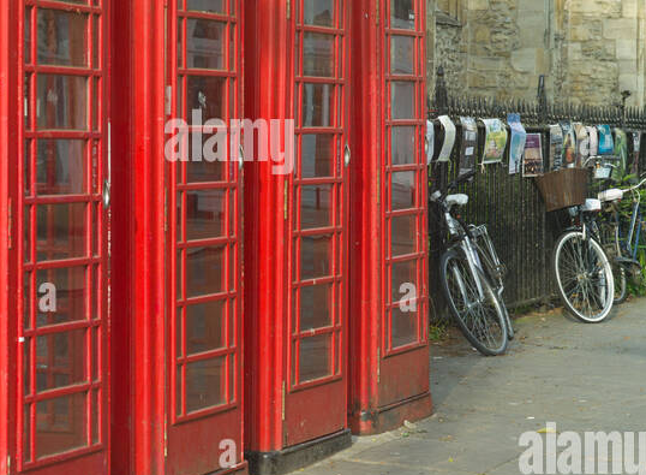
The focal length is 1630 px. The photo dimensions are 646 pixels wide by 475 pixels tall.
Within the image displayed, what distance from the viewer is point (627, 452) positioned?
848cm

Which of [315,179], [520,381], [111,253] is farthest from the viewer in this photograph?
[520,381]

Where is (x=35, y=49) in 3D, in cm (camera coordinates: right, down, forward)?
(-106, -69, 596)

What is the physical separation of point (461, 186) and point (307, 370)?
4993 mm

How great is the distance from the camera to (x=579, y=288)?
14.1 meters

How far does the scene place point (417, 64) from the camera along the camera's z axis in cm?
935

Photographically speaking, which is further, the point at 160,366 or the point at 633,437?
the point at 633,437

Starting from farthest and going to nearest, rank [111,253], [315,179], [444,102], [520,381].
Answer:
[444,102]
[520,381]
[315,179]
[111,253]

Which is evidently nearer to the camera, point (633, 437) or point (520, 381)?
point (633, 437)

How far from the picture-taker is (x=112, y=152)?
681cm

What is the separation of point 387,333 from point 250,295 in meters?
1.39

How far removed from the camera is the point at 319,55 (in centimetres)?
817

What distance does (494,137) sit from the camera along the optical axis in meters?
13.5

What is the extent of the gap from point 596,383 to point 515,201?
11.9 ft

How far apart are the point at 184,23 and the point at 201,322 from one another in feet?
4.33

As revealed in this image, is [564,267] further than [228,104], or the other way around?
[564,267]

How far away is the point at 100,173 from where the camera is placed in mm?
6440

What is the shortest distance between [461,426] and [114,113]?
3310mm

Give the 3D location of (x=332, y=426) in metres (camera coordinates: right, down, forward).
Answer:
(0.04, 0.96, 8.33)

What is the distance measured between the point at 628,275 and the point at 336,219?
8.06 m

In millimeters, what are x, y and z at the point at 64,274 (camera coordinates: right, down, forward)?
(-998, 144, 6235)

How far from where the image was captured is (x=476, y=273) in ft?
38.8

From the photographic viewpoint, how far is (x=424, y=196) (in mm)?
9508
